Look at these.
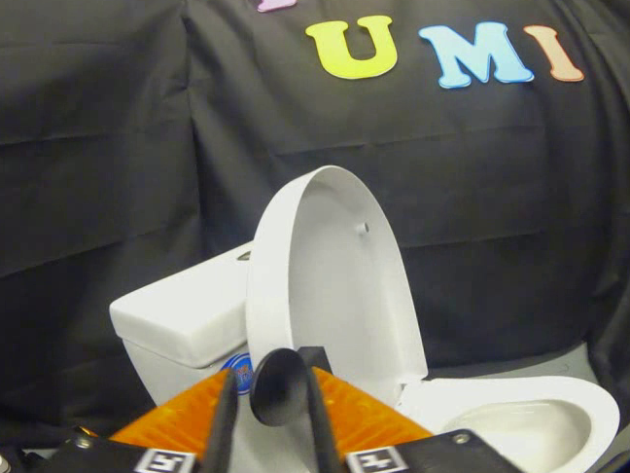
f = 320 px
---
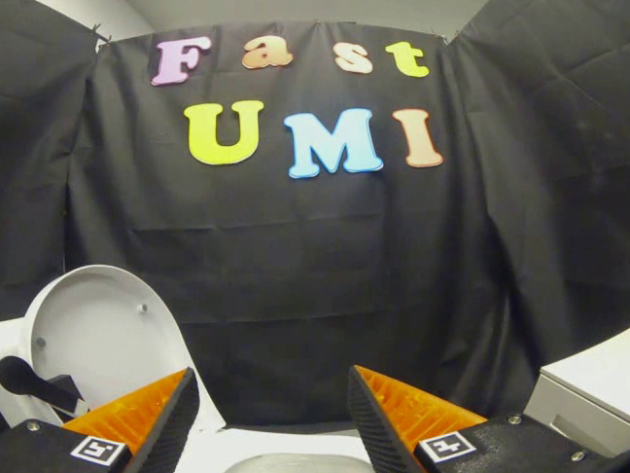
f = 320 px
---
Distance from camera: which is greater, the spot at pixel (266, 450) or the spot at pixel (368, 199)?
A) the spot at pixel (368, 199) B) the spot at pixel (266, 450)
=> A
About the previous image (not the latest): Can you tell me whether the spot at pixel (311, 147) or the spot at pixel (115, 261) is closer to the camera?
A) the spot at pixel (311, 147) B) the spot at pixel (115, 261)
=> B
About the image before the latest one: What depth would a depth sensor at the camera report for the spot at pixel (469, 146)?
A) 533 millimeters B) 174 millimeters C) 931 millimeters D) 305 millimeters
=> C
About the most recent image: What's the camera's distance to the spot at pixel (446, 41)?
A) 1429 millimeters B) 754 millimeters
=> A
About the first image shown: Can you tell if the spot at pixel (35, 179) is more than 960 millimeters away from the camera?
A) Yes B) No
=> B
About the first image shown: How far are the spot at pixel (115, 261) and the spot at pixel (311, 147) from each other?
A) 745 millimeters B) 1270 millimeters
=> A
